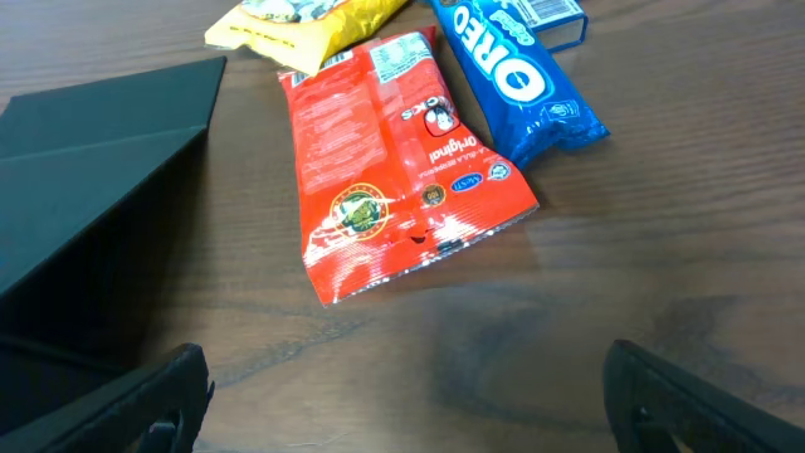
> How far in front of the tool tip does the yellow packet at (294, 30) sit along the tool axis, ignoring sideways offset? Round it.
8 in
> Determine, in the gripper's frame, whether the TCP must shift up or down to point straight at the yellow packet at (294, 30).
up
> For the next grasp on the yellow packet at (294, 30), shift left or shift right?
left
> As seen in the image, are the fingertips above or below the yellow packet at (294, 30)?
below
